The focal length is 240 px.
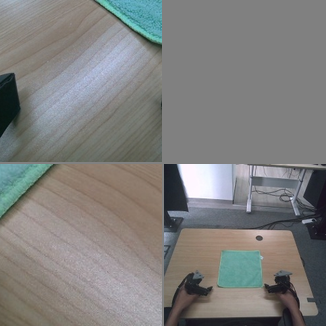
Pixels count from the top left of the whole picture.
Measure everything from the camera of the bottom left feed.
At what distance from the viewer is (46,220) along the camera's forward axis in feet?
0.361

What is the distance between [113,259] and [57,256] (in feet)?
0.080

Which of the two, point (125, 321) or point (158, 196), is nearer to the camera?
point (125, 321)

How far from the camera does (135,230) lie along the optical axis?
108mm

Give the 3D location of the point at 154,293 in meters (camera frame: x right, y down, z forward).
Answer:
(0.030, 0.020, 0.097)

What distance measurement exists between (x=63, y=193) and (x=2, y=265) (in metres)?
0.045

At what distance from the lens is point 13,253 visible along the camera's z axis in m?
0.104

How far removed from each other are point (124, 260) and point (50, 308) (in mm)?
37

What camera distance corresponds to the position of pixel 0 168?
121mm

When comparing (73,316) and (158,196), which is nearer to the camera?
(73,316)

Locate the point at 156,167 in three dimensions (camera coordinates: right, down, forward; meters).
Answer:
(0.040, -0.041, 0.122)

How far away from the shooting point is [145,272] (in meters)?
0.101

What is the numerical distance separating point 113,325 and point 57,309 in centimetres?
2.3

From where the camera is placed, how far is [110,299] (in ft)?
0.316

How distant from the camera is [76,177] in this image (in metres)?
0.120

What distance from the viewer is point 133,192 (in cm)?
11.6
